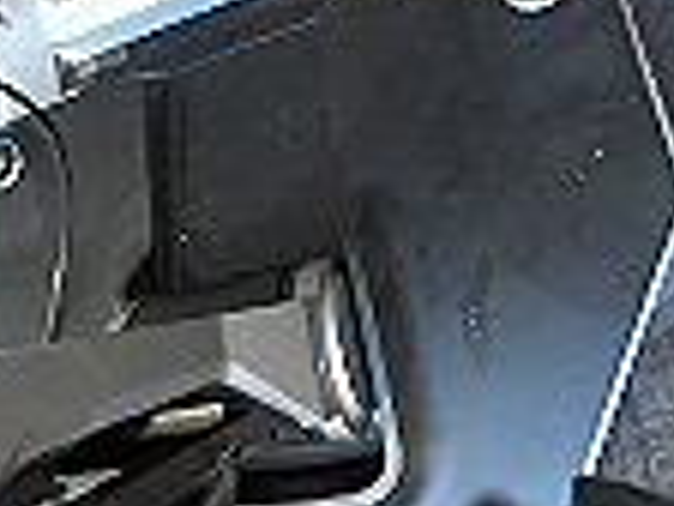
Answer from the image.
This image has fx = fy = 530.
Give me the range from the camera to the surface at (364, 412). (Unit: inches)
14.1
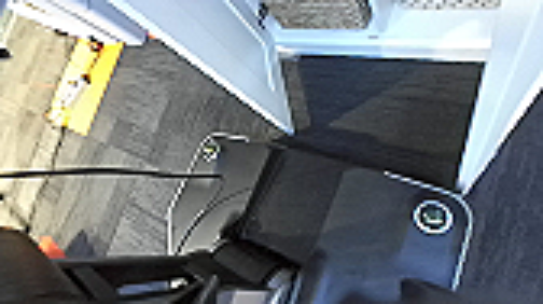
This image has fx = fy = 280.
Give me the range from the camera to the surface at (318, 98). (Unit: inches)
39.1
